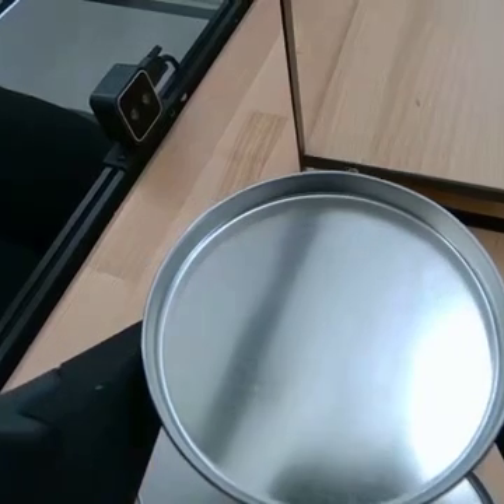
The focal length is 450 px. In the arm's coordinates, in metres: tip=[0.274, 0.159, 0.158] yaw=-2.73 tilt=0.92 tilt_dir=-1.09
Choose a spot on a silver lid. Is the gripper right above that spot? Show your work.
Silver lid: at (331, 338)
Spot straight below the gripper: (324, 326)
Error right in the picture ≈ 0.001 m
Error up in the picture ≈ -0.011 m
Picture right, in the arm's axes = (cos(yaw), sin(yaw)) = (cos(-2.73), sin(-2.73)) = (-0.916, -0.400)
Picture up, in the arm's axes = (-sin(yaw), cos(yaw)) = (0.400, -0.916)
Move = error right × picture right + error up × picture up = 0.001 × (-0.916, -0.400) + (-0.011) × (0.400, -0.916) = (-0.005, 0.010) m
Goal = tip + move = (0.274, 0.159) + (-0.005, 0.010) = (0.269, 0.169) m
Length of the move = √((-0.005)² + 0.010²) = 0.011 m
Lined up (within 0.02 m)? 0.011 < 0.02, so yes
